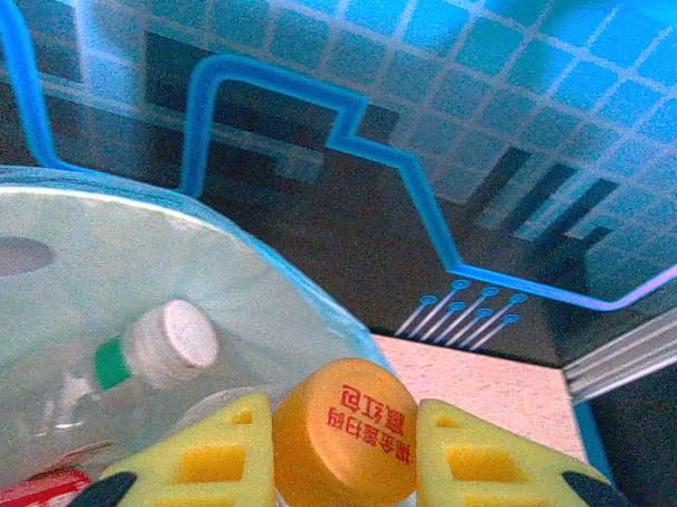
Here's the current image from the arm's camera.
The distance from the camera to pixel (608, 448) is 56 cm.
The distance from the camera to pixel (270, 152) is 34 cm.
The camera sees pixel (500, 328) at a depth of 54 cm.
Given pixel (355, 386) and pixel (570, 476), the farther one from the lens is pixel (355, 386).
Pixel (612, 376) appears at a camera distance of 56 cm.
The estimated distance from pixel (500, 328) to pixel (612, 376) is 17 cm.
